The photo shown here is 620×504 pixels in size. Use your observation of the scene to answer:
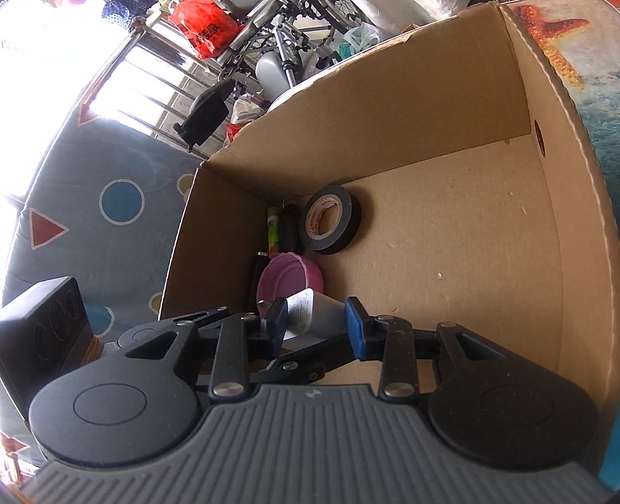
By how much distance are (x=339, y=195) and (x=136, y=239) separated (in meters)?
1.239

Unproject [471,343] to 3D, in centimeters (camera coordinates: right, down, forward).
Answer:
(4.7, 3.1, 7.4)

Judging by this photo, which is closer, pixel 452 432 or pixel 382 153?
pixel 452 432

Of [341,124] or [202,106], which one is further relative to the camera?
[202,106]

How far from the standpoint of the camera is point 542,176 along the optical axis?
0.526ft

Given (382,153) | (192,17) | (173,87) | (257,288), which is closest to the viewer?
(382,153)

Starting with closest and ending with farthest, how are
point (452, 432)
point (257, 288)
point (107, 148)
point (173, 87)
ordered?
point (452, 432) < point (257, 288) < point (107, 148) < point (173, 87)

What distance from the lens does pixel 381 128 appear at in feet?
0.705

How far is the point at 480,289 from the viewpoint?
17.5cm

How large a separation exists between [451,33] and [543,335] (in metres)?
0.190

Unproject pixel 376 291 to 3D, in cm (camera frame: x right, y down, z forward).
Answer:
(5.2, 4.4, 23.5)

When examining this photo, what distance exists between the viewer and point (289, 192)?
334mm

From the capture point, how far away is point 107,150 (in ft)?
3.562

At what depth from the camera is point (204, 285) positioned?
0.289 metres

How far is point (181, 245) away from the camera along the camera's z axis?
27.4cm

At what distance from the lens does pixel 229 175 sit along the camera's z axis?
315mm

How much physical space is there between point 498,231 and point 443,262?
4.8 centimetres

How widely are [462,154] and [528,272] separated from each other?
0.113 meters

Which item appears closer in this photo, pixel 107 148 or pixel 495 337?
pixel 495 337

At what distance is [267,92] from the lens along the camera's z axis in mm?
1003

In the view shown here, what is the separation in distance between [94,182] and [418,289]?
1.407 meters

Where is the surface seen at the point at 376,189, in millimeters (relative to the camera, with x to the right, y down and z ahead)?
(59, -46, 269)

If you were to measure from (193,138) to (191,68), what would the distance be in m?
0.905
